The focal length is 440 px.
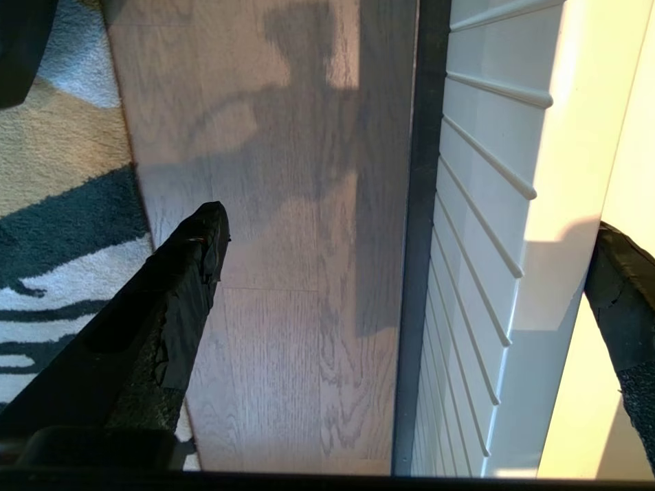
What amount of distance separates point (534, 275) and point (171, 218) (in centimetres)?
52.6

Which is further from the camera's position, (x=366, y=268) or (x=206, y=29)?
(x=366, y=268)

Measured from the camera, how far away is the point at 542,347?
0.124 m

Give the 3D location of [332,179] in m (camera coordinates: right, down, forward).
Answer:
(0.007, -0.079, 0.534)

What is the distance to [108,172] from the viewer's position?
55.2cm

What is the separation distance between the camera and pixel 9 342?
26.19 inches

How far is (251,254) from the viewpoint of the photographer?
585 millimetres

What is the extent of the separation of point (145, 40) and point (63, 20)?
8.5 centimetres

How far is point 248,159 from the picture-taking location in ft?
1.755

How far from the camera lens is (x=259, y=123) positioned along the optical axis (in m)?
0.517

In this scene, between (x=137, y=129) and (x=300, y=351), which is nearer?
(x=137, y=129)

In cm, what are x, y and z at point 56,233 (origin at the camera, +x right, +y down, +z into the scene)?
(-34.7, -1.6, 59.1)

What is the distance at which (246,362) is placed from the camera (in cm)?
65.5

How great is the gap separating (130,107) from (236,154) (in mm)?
129

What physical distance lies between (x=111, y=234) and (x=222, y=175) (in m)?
0.169

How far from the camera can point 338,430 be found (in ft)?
2.272
